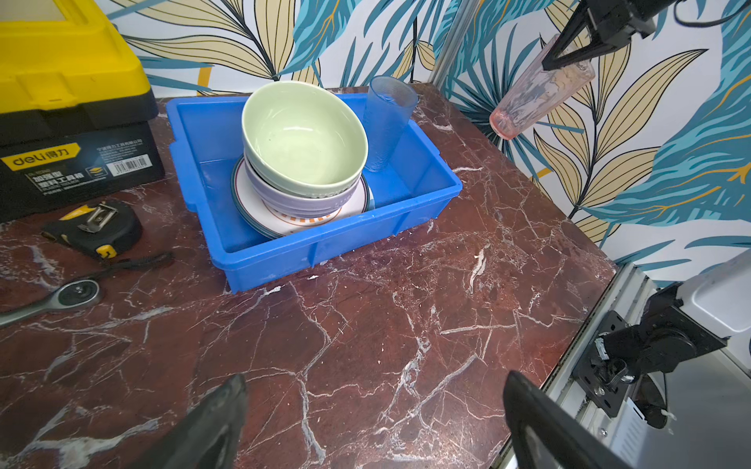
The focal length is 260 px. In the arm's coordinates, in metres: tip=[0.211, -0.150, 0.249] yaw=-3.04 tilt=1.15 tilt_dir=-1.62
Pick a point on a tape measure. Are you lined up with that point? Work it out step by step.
Tape measure: at (100, 230)
Where the gripper would land if lowered straight down: (300, 429)
Offset right in the picture ~ -0.247 m
Offset up in the picture ~ 0.166 m
Picture right, in the arm's axes = (cos(yaw), sin(yaw)) = (cos(-3.04), sin(-3.04)) = (-0.995, -0.101)
Picture up, in the arm's axes = (-sin(yaw), cos(yaw)) = (0.101, -0.995)
Move = offset right * picture right + offset up * picture up = -0.247 * (-0.995, -0.101) + 0.166 * (0.101, -0.995) = (0.263, -0.140) m
New position = tip + move = (0.211, -0.150) + (0.263, -0.140) = (0.474, -0.290) m
Distance to move = sqrt(0.263**2 + (-0.140)**2) = 0.298 m
Lined up (within 0.02 m)? 0.298 >= 0.02, so no
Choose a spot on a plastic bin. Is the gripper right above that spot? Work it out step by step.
Plastic bin: at (415, 186)
Where the gripper would land if lowered straight down: (300, 429)
Offset right in the picture ~ 0.154 m
Offset up in the picture ~ 0.356 m
Picture right, in the arm's axes = (cos(yaw), sin(yaw)) = (cos(-3.04), sin(-3.04)) = (-0.995, -0.101)
Picture up, in the arm's axes = (-sin(yaw), cos(yaw)) = (0.101, -0.995)
Move = offset right * picture right + offset up * picture up = 0.154 * (-0.995, -0.101) + 0.356 * (0.101, -0.995) = (-0.117, -0.370) m
New position = tip + move = (0.211, -0.150) + (-0.117, -0.370) = (0.094, -0.520) m
Distance to move = sqrt((-0.117)**2 + (-0.370)**2) = 0.388 m
Lined up (within 0.02 m)? 0.388 >= 0.02, so no
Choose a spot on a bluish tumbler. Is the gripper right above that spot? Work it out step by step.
Bluish tumbler: at (381, 119)
Where the gripper would land if lowered straight down: (300, 429)
Offset right in the picture ~ 0.057 m
Offset up in the picture ~ 0.391 m
Picture right, in the arm's axes = (cos(yaw), sin(yaw)) = (cos(-3.04), sin(-3.04)) = (-0.995, -0.101)
Picture up, in the arm's axes = (-sin(yaw), cos(yaw)) = (0.101, -0.995)
Move = offset right * picture right + offset up * picture up = 0.057 * (-0.995, -0.101) + 0.391 * (0.101, -0.995) = (-0.017, -0.395) m
New position = tip + move = (0.211, -0.150) + (-0.017, -0.395) = (0.194, -0.545) m
Distance to move = sqrt((-0.017)**2 + (-0.395)**2) = 0.395 m
Lined up (within 0.02 m)? 0.395 >= 0.02, so no
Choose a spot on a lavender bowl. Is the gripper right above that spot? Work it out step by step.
Lavender bowl: at (295, 206)
Where the gripper would land if lowered straight down: (300, 429)
Offset right in the picture ~ -0.048 m
Offset up in the picture ~ 0.208 m
Picture right, in the arm's axes = (cos(yaw), sin(yaw)) = (cos(-3.04), sin(-3.04)) = (-0.995, -0.101)
Picture up, in the arm's axes = (-sin(yaw), cos(yaw)) = (0.101, -0.995)
Move = offset right * picture right + offset up * picture up = -0.048 * (-0.995, -0.101) + 0.208 * (0.101, -0.995) = (0.069, -0.202) m
New position = tip + move = (0.211, -0.150) + (0.069, -0.202) = (0.280, -0.352) m
Distance to move = sqrt(0.069**2 + (-0.202)**2) = 0.213 m
Lined up (within 0.02 m)? 0.213 >= 0.02, so no
